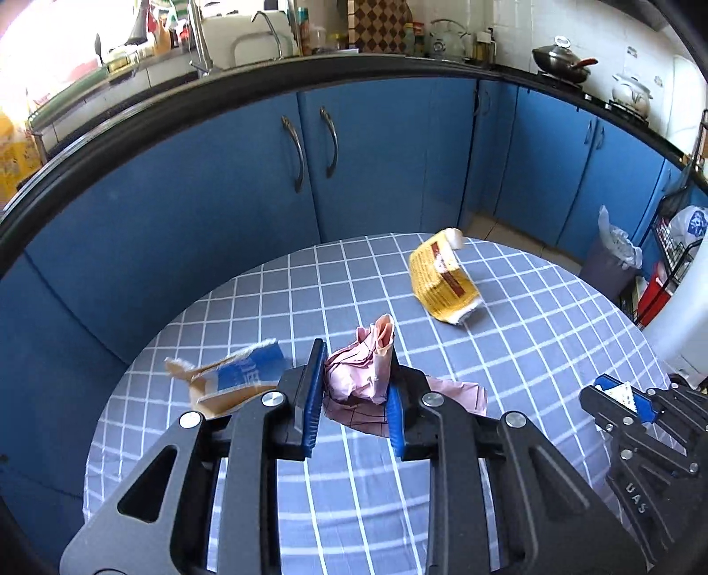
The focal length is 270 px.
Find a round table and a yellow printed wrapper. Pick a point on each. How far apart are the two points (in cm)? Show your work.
Round table: at (553, 309), depth ≈ 20.5 cm
Yellow printed wrapper: at (442, 279), depth ≈ 20.0 cm
Offset across the image ≈ 12.2 cm
Depth offset = 20.5 − 20.0 = 0.5 cm
Straight-line distance = √(offset across the image² + depth offset²) = √(12.2² + 0.5²) = 12.2 cm
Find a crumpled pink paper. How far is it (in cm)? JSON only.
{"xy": [363, 372], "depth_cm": 9.6}
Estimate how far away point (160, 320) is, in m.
0.284
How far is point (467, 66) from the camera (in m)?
0.583
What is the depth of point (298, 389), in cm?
8.4
